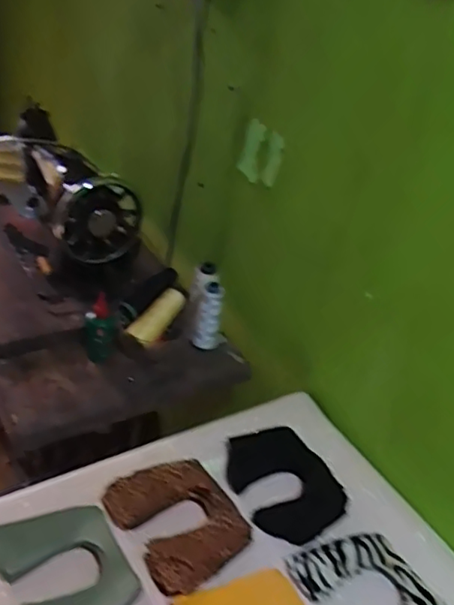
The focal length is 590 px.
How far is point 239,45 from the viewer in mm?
923

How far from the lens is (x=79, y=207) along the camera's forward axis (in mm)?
888

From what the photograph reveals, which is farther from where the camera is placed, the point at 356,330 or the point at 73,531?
the point at 356,330

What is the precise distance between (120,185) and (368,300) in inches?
16.01

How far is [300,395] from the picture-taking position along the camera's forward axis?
2.924 ft

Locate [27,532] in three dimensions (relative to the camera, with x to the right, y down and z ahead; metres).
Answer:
(-0.221, 0.254, 0.617)

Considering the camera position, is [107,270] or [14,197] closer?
[107,270]

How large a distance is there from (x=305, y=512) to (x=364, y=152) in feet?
1.487

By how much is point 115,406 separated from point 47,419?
10.7 centimetres

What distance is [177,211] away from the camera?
1.136 metres

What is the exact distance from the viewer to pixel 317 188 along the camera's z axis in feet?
2.795

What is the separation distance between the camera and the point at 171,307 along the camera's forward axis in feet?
3.103

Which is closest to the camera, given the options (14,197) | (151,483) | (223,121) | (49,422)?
(151,483)

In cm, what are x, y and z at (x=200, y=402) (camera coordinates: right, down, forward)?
(-4.3, 16.2, 94.6)

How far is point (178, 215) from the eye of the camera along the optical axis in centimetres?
114.6

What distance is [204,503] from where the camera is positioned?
2.301ft

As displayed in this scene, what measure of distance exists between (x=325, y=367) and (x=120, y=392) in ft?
1.033

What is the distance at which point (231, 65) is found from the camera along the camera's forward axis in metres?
0.955

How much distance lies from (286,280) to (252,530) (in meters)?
0.418

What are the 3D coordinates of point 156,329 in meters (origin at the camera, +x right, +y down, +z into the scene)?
(-0.111, 0.044, 0.928)

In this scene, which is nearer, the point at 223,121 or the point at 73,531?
the point at 73,531

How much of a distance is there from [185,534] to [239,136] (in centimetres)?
62.6

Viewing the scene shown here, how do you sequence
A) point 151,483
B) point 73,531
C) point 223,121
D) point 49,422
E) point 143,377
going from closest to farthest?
point 73,531
point 151,483
point 49,422
point 143,377
point 223,121
